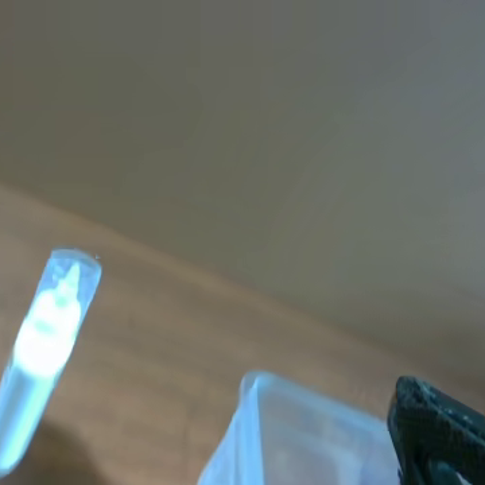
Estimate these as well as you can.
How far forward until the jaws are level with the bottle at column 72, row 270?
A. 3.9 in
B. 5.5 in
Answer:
B.
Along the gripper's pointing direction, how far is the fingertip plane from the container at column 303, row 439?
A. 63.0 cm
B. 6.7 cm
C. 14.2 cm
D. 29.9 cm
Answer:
C.
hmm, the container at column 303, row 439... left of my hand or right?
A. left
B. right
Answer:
B.
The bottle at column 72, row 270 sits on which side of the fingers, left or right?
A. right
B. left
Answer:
B.
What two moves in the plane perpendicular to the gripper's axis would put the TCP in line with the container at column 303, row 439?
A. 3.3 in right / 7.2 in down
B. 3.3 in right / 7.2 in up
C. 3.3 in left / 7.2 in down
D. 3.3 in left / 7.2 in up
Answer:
A.
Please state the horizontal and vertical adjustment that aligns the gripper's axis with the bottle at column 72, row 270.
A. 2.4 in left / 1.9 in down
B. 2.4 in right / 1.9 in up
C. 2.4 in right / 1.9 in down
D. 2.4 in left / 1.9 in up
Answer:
A.
